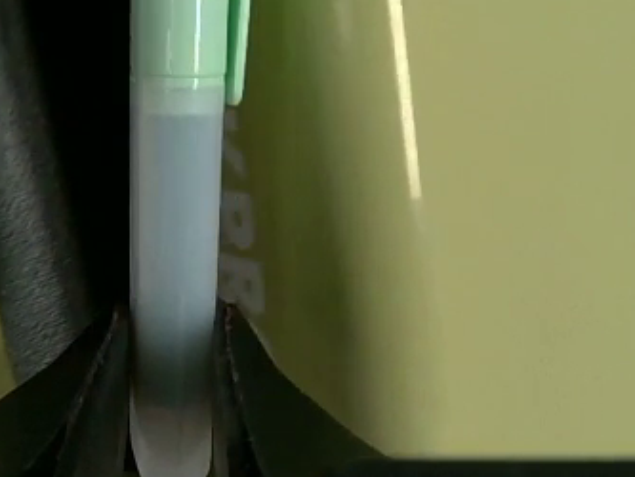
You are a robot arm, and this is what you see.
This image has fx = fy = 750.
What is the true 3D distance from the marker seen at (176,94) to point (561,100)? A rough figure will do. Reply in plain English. approx 3 in
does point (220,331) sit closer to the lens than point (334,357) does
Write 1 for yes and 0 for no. 1
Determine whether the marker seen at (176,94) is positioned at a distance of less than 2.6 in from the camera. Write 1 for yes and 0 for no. 0
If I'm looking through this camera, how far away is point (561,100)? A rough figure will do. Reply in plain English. About 6 in.
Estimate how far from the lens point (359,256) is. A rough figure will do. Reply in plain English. Close to 5 in.
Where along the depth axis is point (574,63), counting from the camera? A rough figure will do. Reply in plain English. 6 in.
